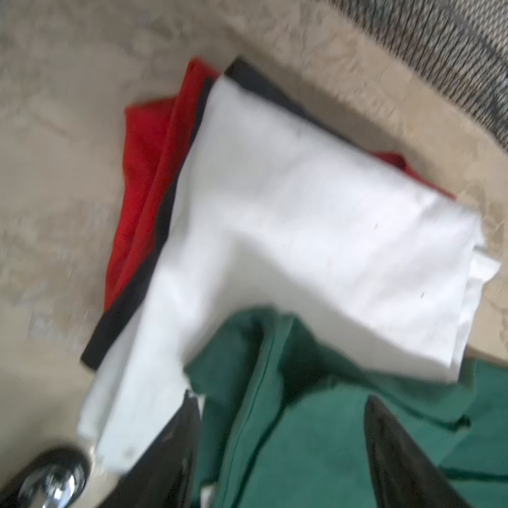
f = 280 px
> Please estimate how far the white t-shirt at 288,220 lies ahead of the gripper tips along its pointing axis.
approximately 9.5 centimeters
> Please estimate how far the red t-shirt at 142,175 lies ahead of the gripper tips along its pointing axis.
approximately 12.3 centimeters
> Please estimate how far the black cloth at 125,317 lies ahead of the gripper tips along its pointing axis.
approximately 6.1 centimeters
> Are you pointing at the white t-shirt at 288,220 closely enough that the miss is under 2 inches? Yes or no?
yes
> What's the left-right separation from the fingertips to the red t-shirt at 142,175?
left 8.9 centimeters
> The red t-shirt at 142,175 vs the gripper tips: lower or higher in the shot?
higher
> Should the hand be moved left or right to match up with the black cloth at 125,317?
left
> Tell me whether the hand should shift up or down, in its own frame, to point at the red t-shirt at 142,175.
up
